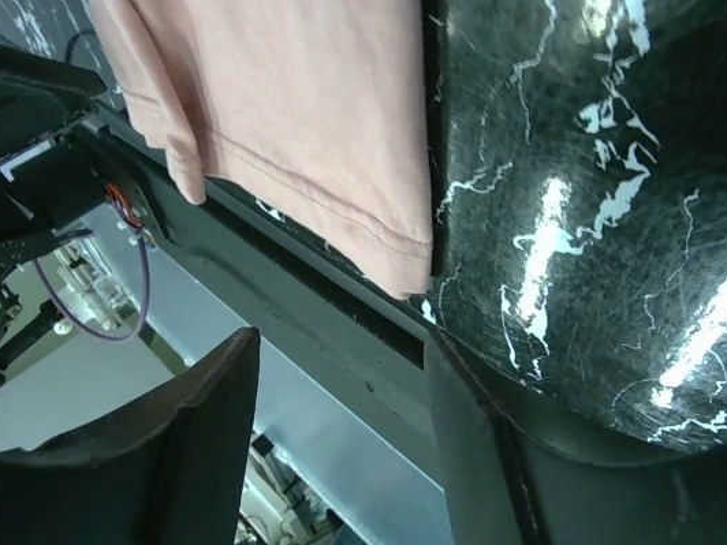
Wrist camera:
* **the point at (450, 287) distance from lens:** 20.7 centimeters.
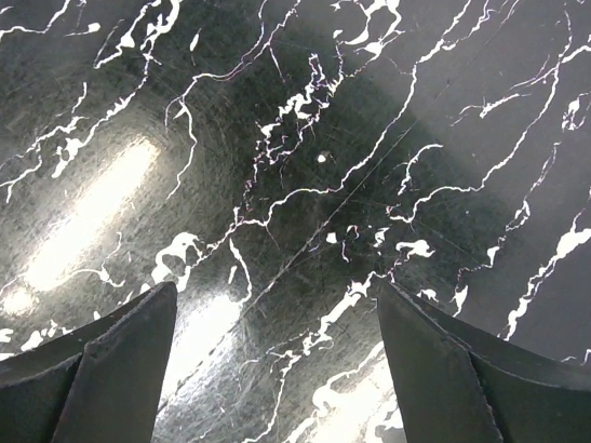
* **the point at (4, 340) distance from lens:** 24.9 centimeters.
